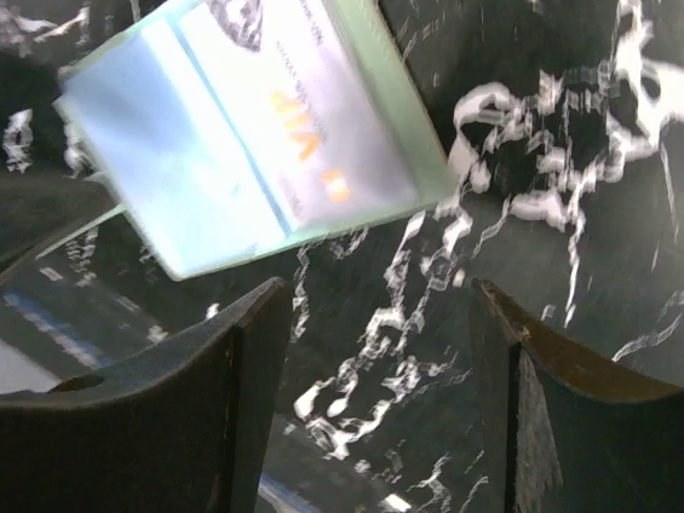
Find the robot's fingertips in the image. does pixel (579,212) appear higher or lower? higher
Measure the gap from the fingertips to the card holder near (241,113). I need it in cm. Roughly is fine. about 9 centimeters
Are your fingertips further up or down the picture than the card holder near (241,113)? down
